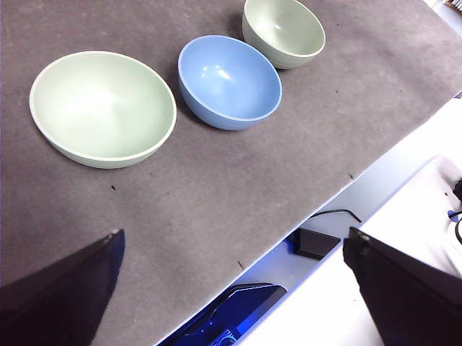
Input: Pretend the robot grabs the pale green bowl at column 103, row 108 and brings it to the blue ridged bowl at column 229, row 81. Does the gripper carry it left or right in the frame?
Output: right
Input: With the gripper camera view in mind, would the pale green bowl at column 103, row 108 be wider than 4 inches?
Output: yes
